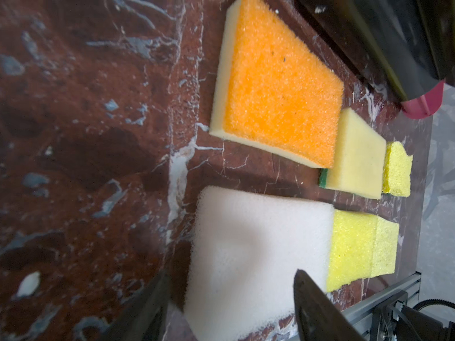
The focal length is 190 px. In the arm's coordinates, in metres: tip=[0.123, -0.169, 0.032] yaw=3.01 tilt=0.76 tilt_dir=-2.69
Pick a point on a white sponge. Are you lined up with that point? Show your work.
White sponge: pixel (254, 247)
Where the gripper would land if lowered straight down: (223, 274)
Error right in the picture ≈ 0.020 m
Error up in the picture ≈ 0.008 m
Picture right, in the arm's axes = (cos(yaw), sin(yaw)) = (cos(3.01), sin(3.01)) = (-0.991, 0.131)
Picture up, in the arm's axes = (-sin(yaw), cos(yaw)) = (-0.131, -0.991)
Move = error right * picture right + error up * picture up = 0.020 * (-0.991, 0.131) + 0.008 * (-0.131, -0.991) = (-0.021, -0.005) m
Goal = tip + move = (0.123, -0.169) + (-0.021, -0.005) = (0.102, -0.174) m
Distance to move = sqrt((-0.021)^2 + (-0.005)^2) = 0.022 m
Lined up (within 0.02 m)? 0.022 >= 0.02, so no
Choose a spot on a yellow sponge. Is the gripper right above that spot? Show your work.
Yellow sponge: pixel (352, 247)
Where the gripper would land if lowered straight down: (223, 274)
Error right in the picture ≈ 0.168 m
Error up in the picture ≈ -0.035 m (measured in the arm's xy plane; from this camera angle, the point appears above the landing spot)
Picture right, in the arm's axes = (cos(yaw), sin(yaw)) = (cos(3.01), sin(3.01)) = (-0.991, 0.131)
Picture up, in the arm's axes = (-sin(yaw), cos(yaw)) = (-0.131, -0.991)
Move = error right * picture right + error up * picture up = 0.168 * (-0.991, 0.131) + (-0.035) * (-0.131, -0.991) = (-0.162, 0.057) m
Goal = tip + move = (0.123, -0.169) + (-0.162, 0.057) = (-0.039, -0.112) m
Distance to move = sqrt((-0.162)^2 + 0.057^2) = 0.172 m
Lined up (within 0.02 m)? 0.172 >= 0.02, so no
